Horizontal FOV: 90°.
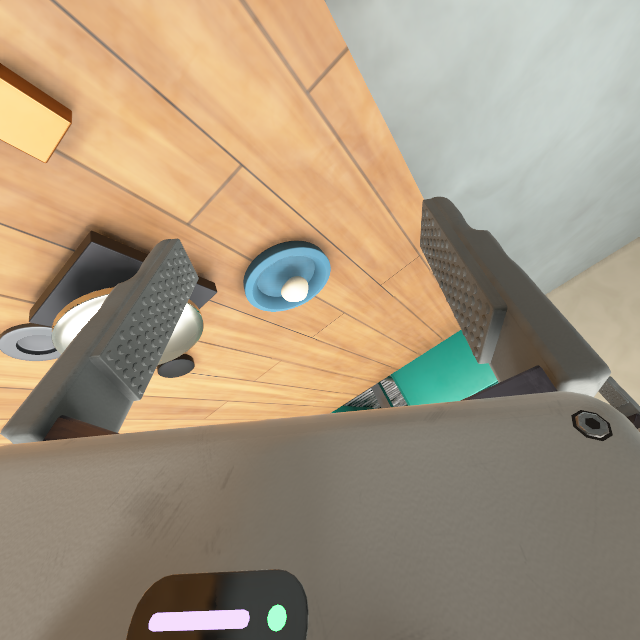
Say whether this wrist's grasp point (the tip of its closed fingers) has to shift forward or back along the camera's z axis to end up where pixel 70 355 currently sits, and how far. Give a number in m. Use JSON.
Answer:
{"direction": "back", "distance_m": 0.053}

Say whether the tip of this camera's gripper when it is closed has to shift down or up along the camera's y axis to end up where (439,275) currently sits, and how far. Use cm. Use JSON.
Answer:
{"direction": "down", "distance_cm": 1.8}

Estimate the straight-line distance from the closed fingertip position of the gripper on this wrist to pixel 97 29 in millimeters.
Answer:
292

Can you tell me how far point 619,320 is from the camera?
362.5cm

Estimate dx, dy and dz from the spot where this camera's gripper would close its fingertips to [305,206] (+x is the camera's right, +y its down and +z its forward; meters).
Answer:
(-0.014, -0.138, 0.341)

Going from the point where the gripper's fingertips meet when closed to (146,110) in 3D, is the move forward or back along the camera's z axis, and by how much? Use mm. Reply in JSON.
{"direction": "forward", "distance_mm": 172}

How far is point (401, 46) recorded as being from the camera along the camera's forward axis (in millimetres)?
1105

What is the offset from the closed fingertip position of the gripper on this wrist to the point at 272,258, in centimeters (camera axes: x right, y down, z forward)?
(-6.8, -6.4, 36.7)

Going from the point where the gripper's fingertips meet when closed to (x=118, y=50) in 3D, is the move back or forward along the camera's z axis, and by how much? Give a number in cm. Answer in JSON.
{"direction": "forward", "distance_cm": 13.2}

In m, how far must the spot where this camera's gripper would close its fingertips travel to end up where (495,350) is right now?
0.09

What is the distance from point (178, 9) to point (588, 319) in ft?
15.88

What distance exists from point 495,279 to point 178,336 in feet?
1.48

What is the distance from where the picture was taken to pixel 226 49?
30.1 centimetres

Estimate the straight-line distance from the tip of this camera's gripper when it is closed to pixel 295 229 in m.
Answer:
0.39

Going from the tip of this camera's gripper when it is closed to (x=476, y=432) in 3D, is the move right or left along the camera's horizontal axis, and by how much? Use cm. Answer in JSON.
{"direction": "right", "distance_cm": 3.0}

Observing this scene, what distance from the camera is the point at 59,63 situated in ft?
0.87

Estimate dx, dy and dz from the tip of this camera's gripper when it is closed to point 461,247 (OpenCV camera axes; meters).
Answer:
(0.053, 0.012, -0.042)

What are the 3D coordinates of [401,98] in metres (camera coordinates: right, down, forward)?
(0.322, -0.876, 1.254)

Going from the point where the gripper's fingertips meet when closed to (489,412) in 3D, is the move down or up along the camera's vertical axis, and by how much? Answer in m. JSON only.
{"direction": "down", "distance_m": 0.048}

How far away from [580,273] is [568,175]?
94.96 inches
